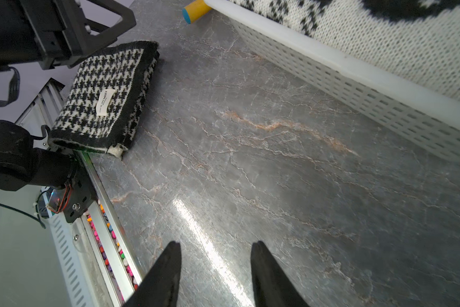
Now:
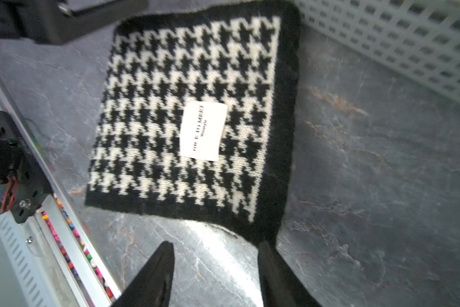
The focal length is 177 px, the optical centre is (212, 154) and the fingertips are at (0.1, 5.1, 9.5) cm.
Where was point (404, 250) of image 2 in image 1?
[389, 271]
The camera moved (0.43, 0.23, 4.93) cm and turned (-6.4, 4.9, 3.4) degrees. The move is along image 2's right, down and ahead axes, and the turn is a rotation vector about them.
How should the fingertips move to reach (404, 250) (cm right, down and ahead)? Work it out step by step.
In image 1: (389, 271)
Lens distortion: small
Corrected for the turn = (389, 271) rotated by (6.4, -4.9, -3.4) degrees = (357, 229)
Disparity in x = 357 - 404 = -47 px
Pixels from centre = 357 - 212 = 145 px
Depth = (focal length * move right - pixels from centre * move ahead) / disparity = (177 * 0.43 - 145 * 4.93) / (-47) = (76.11 - 714.85) / (-47) = -638.74 / (-47) = 13.6 cm
Right of the camera: about 14.9 cm
Down from the camera: about 7.0 cm
Offset = (right, down, depth) - fingertips = (14.9, 7.0, 13.6) - (0.1, 5.1, 9.5) = (14.8, 1.9, 4.1) cm
Between the fingers? no
